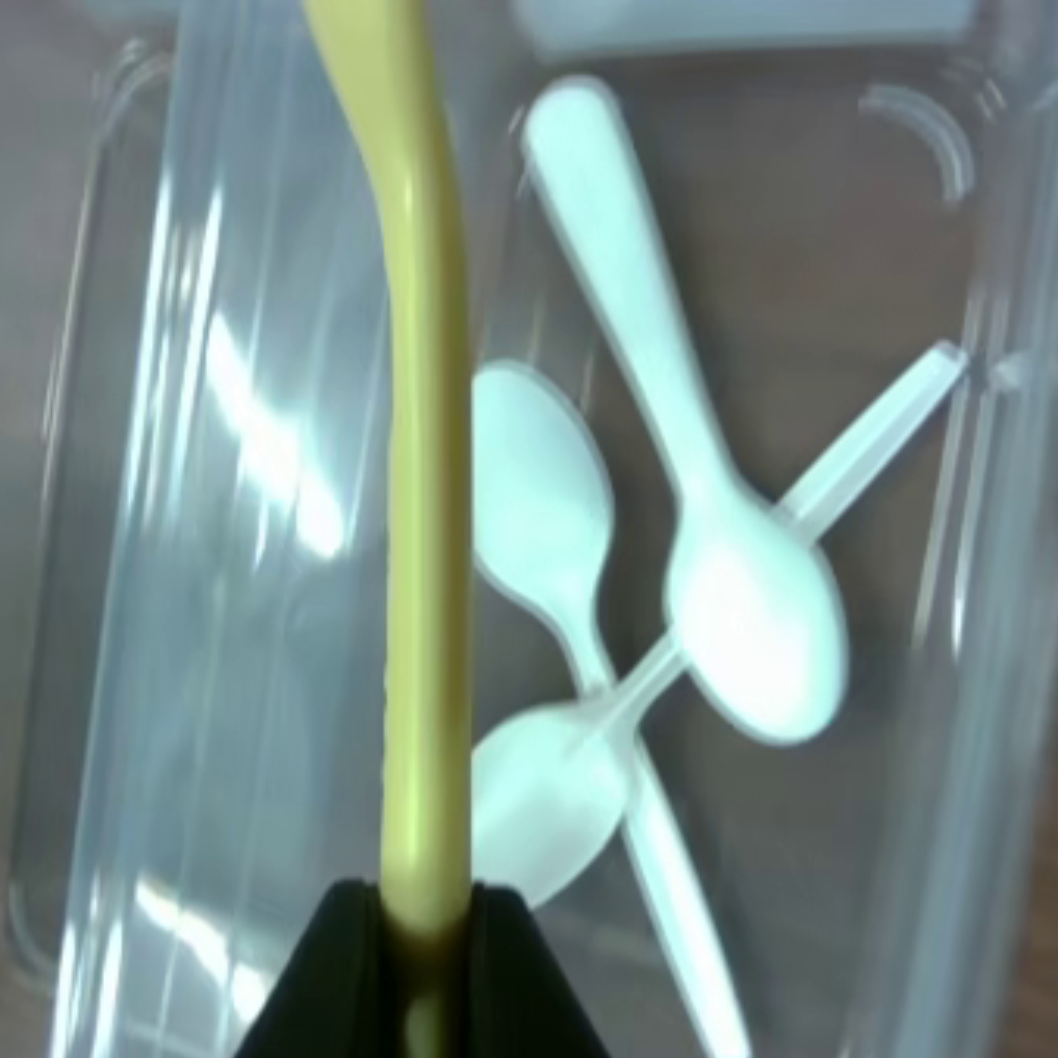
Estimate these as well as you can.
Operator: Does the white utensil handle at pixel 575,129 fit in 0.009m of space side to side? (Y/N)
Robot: N.
